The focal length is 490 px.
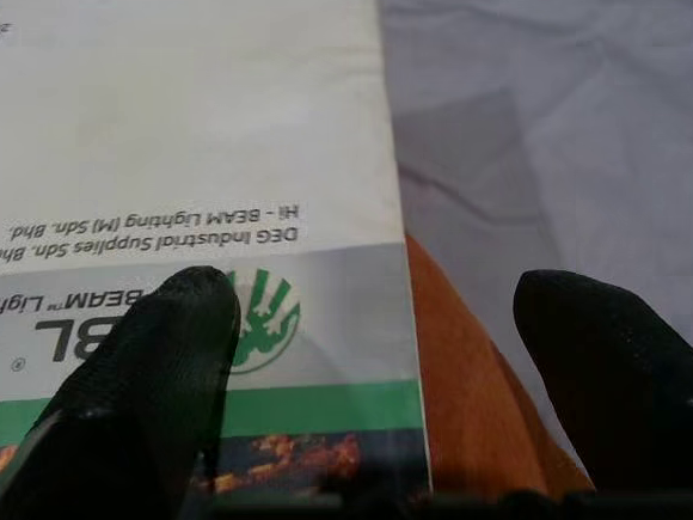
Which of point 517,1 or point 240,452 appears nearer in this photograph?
point 240,452

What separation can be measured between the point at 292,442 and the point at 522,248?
5.97 inches

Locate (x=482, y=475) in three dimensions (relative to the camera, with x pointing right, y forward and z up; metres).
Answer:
(0.027, 0.095, -0.042)

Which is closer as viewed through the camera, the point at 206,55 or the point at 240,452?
the point at 240,452

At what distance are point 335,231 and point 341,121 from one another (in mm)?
34

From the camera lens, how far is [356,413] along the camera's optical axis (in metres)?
0.09

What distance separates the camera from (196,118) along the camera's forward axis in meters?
0.13

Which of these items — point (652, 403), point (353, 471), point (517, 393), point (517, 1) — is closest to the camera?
point (652, 403)

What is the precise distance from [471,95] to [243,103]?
15.2 cm

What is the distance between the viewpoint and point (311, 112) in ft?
0.43

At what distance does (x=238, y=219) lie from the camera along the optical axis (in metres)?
0.11

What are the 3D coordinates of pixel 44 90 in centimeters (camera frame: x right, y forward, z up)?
(-8.3, 13.2, 4.7)

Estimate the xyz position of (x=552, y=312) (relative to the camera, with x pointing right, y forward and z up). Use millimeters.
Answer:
(38, 90, -10)

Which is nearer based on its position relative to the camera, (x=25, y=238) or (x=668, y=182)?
(x=25, y=238)

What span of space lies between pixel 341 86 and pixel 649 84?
169 mm

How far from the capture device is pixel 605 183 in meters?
0.21

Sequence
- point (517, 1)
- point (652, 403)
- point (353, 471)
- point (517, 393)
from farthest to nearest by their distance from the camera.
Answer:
point (517, 1) → point (517, 393) → point (353, 471) → point (652, 403)

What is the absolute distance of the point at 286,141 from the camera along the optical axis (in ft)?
0.41

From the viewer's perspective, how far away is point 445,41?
26.3 cm

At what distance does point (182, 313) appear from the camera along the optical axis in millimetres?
83

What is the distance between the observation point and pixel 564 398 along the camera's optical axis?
3.47 inches

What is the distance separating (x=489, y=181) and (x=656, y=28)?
0.11m
